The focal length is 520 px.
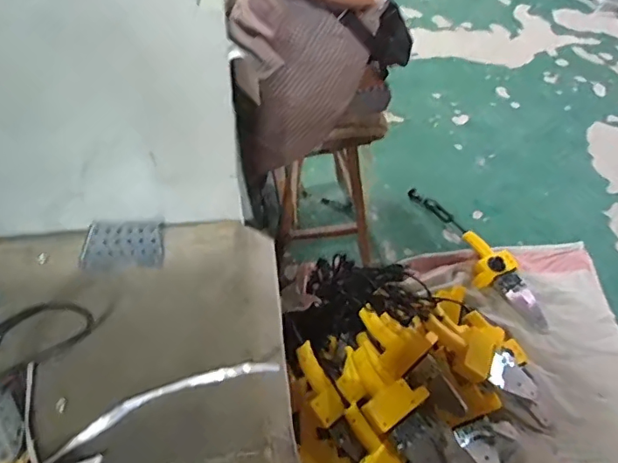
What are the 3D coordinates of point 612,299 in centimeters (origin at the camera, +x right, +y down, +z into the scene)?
(97.7, 21.8, 166.7)

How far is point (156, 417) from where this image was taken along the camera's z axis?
1.241 feet

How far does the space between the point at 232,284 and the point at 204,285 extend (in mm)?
25

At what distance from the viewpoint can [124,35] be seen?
1.183 ft

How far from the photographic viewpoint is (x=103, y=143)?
42.4cm

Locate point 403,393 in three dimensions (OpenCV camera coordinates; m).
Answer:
(0.203, 0.349, 1.114)

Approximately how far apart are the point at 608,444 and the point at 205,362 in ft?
4.499

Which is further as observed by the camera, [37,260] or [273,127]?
[273,127]

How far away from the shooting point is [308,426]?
3.698 ft

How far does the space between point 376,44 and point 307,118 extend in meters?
0.195

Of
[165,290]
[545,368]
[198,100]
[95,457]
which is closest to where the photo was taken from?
[95,457]

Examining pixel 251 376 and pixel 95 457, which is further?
pixel 251 376

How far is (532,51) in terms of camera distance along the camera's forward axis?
257.7cm

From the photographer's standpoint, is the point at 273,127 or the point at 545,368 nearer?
the point at 273,127

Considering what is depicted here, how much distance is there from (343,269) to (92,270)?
104.0 centimetres

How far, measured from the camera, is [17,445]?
364 millimetres

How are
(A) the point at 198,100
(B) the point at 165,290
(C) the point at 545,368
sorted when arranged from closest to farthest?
(A) the point at 198,100
(B) the point at 165,290
(C) the point at 545,368

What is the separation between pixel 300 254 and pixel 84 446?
1.154m

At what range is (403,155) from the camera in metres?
1.808

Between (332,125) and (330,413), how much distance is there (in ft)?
1.950

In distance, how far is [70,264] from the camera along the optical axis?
0.469 metres

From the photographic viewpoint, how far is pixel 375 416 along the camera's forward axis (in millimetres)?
1091

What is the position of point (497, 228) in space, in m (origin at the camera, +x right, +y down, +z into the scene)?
(0.636, -0.010, 1.743)
